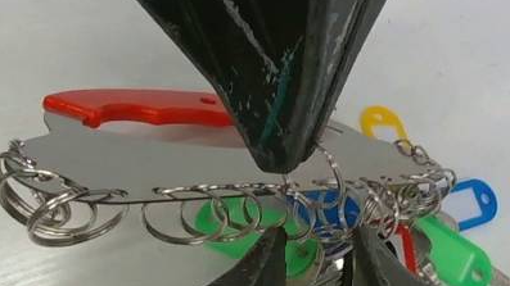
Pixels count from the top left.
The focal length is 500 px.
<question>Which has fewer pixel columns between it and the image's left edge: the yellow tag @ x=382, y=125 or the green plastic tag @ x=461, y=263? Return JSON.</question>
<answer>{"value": "the yellow tag"}</answer>
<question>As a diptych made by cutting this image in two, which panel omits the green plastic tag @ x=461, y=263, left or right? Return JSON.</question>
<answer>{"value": "left"}</answer>
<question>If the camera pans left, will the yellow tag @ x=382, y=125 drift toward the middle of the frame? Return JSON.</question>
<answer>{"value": "no"}</answer>
